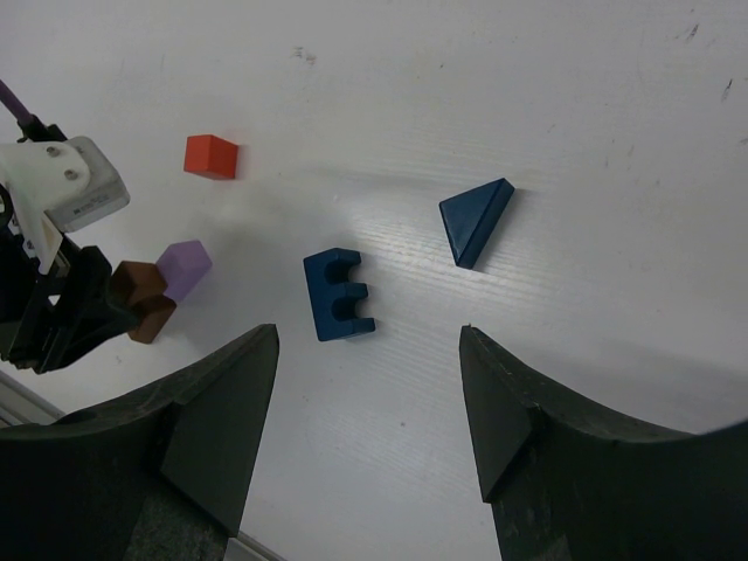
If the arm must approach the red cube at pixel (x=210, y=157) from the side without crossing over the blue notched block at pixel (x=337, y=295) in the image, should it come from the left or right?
left
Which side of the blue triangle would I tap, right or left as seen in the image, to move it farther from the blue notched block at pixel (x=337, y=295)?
left
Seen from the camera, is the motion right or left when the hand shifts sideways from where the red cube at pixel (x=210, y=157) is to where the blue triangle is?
right
